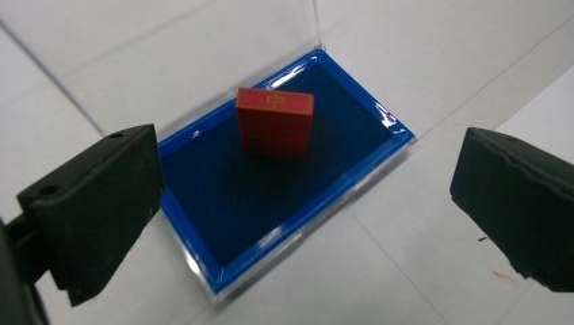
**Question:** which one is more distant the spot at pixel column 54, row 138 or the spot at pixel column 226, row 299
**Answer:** The spot at pixel column 54, row 138

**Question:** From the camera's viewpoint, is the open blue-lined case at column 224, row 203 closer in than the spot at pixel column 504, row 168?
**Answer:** Nope

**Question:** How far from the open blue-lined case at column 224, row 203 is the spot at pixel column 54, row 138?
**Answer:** 118 mm

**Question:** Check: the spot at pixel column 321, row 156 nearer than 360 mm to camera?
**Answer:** Yep

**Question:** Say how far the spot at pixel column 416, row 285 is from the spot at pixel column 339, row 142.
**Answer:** 83 mm

